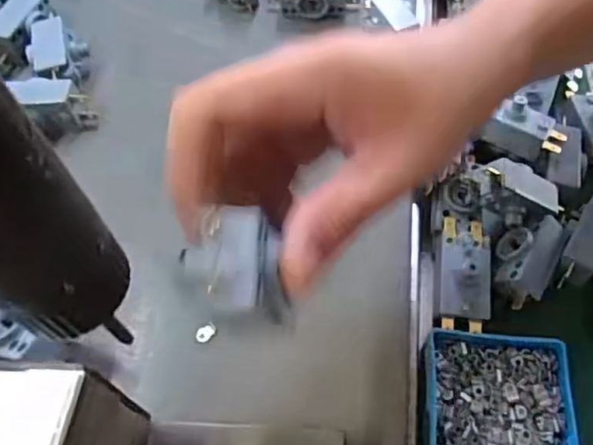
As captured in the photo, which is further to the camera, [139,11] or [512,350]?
[139,11]

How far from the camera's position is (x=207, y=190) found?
190mm

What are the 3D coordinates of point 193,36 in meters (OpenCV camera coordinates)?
(-0.072, -0.133, 0.425)

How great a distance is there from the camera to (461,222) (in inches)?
13.44

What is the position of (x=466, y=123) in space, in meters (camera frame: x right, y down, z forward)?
(0.063, -0.037, 0.212)

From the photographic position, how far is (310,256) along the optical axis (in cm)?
18.1

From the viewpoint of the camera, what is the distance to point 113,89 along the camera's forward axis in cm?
40.2

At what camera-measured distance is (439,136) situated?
0.205 m

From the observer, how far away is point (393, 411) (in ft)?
0.949

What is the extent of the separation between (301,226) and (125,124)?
0.801 feet

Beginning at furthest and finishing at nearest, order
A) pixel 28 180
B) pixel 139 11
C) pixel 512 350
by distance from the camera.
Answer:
1. pixel 139 11
2. pixel 512 350
3. pixel 28 180

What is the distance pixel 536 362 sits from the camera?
0.993 feet

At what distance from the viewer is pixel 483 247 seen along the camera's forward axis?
1.078 ft

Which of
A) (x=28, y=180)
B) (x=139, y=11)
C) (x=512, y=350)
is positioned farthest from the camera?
(x=139, y=11)

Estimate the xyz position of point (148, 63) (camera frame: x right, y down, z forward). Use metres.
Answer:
(-0.098, -0.108, 0.411)

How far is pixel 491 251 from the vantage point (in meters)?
0.331

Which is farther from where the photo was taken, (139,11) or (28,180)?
(139,11)

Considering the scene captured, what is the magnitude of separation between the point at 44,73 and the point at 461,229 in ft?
0.889

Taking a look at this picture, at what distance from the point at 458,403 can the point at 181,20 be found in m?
0.314

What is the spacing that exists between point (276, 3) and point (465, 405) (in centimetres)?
29.2

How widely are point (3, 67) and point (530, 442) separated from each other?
1.291ft

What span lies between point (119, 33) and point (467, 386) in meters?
0.322
